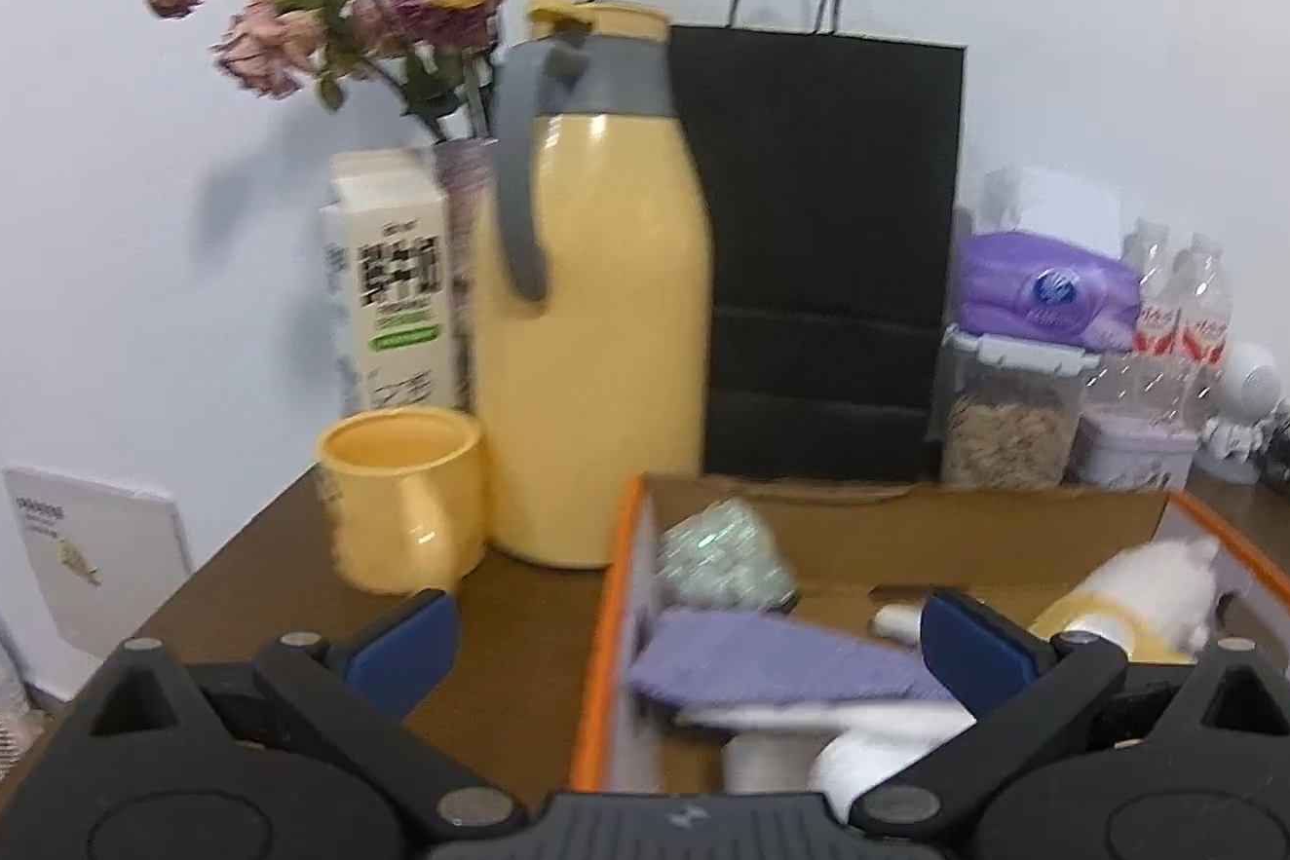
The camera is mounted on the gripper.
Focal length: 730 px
How far does the milk carton seen at (384, 223) sit from the yellow mug seen at (400, 478)?
a: 7 inches
b: 2 inches
c: 4 inches
=> a
Edge to edge, how wide is the tall yellow jug seen at (589, 302)?
a: 5 inches
b: 10 inches
=> a
What's the depth of the yellow mug seen at (400, 478) in this frame?
a: 27 inches
b: 14 inches
=> b
